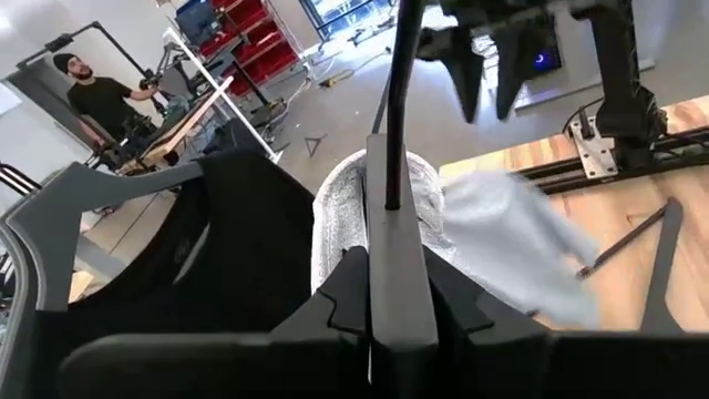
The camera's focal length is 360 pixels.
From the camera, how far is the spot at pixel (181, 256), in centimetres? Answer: 39.1 centimetres
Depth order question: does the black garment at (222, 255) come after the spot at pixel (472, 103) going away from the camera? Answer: Yes
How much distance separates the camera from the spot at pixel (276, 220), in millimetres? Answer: 505 millimetres
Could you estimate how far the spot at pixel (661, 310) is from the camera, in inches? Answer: 20.0 inches
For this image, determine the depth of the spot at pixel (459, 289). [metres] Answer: 0.075 metres
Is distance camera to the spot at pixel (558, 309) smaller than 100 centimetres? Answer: Yes
